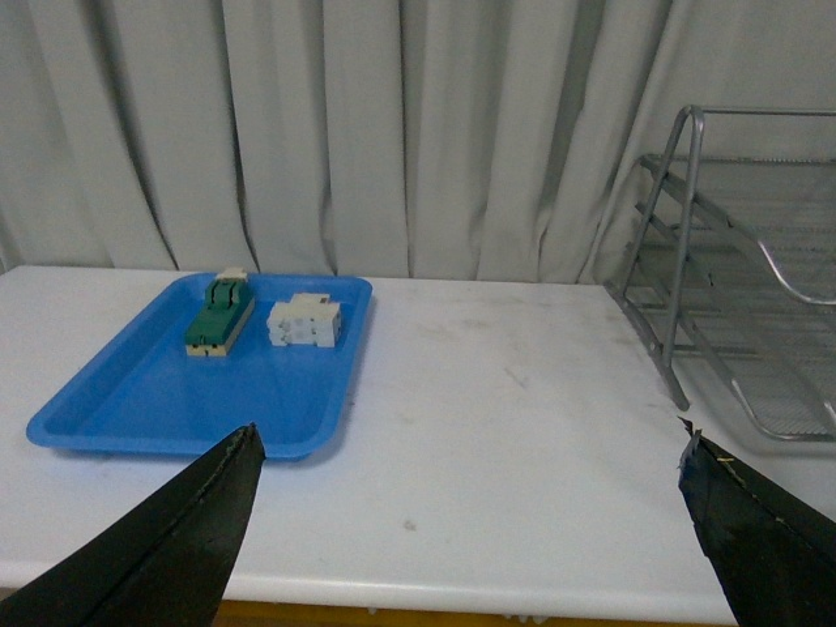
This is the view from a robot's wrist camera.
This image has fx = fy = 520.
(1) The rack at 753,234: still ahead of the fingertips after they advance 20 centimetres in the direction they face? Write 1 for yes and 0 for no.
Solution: 1
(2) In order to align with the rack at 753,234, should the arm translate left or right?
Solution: Right.
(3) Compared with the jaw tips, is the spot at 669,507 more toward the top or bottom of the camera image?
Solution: Bottom.
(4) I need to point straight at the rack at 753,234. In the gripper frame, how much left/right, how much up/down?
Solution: 26.9 centimetres to the right; 8.2 centimetres down.
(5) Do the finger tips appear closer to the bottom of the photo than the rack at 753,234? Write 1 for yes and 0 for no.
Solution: 1.
